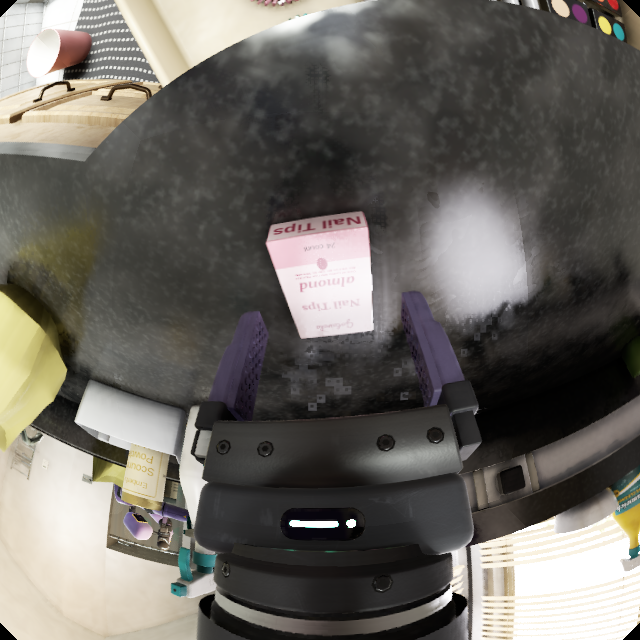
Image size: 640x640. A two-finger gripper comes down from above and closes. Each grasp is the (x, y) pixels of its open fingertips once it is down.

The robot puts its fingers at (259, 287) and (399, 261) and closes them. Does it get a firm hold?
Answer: Yes

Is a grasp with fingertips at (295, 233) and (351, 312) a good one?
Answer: No

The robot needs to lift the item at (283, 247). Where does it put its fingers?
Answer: [[270, 285], [386, 270]]

